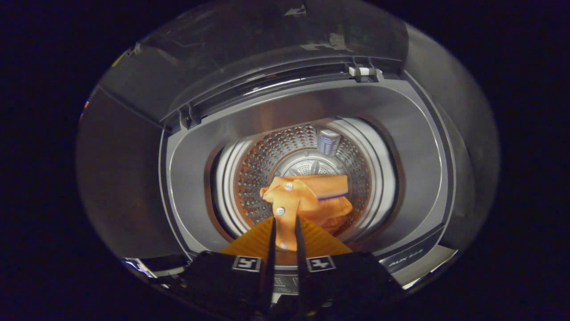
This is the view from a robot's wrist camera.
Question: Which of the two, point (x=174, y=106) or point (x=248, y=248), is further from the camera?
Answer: Between point (x=174, y=106) and point (x=248, y=248), the one lying at greater depth is point (x=174, y=106).

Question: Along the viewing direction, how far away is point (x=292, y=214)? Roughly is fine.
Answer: From where the picture was taken, point (x=292, y=214) is about 15 centimetres away.

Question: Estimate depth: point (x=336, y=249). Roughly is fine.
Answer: The estimated depth of point (x=336, y=249) from the camera is 8 centimetres.

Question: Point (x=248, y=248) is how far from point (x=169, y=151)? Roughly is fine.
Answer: The direct distance between point (x=169, y=151) and point (x=248, y=248) works out to 19 centimetres.

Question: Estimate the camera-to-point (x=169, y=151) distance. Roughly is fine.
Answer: Along the camera's viewing axis, point (x=169, y=151) is 16 centimetres out.

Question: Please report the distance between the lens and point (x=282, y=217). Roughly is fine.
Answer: The z-distance from the camera to point (x=282, y=217) is 15 centimetres.

